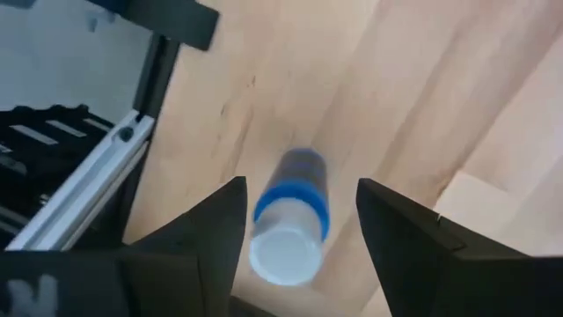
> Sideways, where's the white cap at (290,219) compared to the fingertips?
Left: 0.7 cm
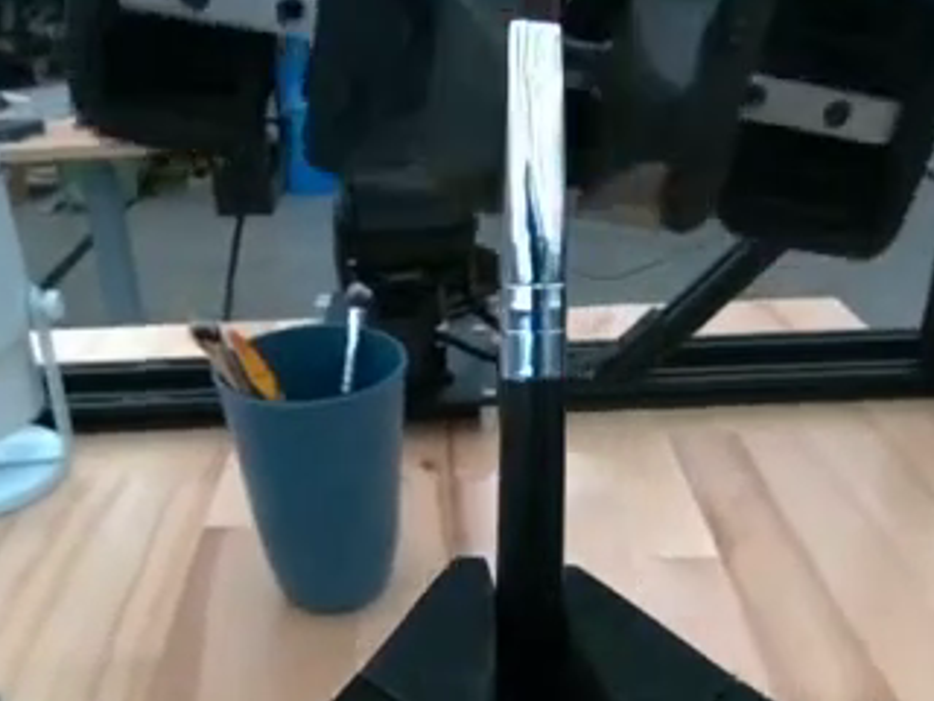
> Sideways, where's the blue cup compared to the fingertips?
Left: 6.0 cm
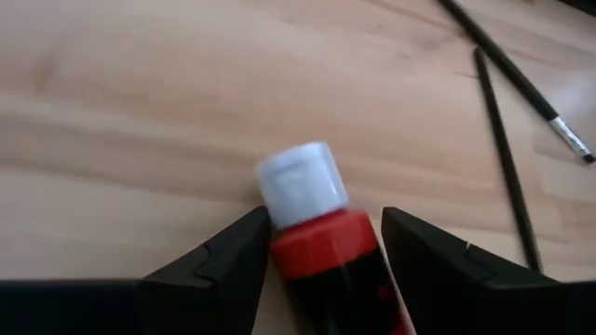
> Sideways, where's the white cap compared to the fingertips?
Left: 1.1 cm
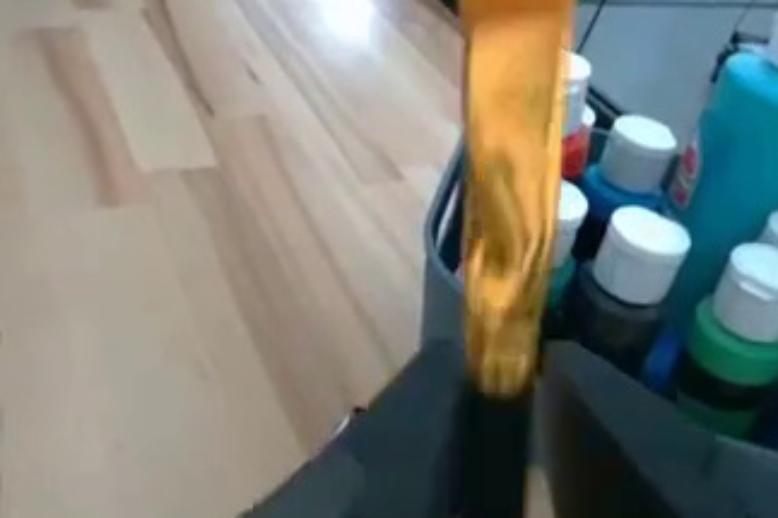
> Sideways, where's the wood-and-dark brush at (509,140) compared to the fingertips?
Left: 0.3 cm
